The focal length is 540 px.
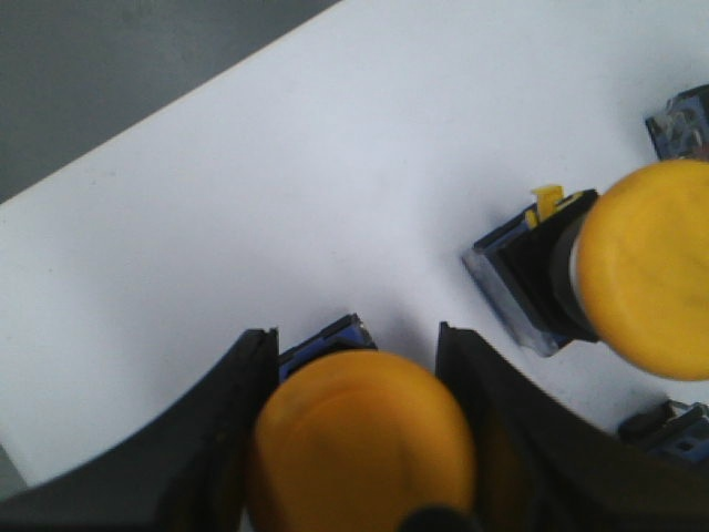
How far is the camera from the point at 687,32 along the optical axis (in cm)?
17.7

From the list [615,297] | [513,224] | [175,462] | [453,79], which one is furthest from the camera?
[453,79]

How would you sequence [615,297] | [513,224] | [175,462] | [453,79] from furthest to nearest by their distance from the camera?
1. [453,79]
2. [513,224]
3. [615,297]
4. [175,462]

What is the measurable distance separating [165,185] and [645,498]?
0.460 feet

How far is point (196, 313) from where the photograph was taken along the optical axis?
0.520ft

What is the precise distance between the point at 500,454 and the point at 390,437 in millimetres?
17

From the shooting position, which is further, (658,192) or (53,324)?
(53,324)

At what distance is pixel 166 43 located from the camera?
91.8 centimetres

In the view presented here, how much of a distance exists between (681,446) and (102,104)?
3.124ft

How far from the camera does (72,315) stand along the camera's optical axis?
0.512ft

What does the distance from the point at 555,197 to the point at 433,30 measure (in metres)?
0.072

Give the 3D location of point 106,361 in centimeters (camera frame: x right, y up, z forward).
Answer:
(-7.1, -3.4, 15.6)

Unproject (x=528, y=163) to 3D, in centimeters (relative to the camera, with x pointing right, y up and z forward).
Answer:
(5.4, 2.4, 17.0)

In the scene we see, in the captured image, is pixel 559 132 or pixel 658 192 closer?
pixel 658 192

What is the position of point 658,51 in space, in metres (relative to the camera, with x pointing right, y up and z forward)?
(0.097, 0.061, 0.176)

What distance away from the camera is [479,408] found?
9.6 cm

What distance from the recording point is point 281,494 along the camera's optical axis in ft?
0.279

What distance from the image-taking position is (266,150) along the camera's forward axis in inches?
6.45

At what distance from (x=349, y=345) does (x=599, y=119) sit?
0.109m

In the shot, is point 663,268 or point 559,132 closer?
point 663,268

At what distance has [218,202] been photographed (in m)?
0.162

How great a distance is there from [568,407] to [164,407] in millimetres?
119

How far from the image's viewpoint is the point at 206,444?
0.075 metres
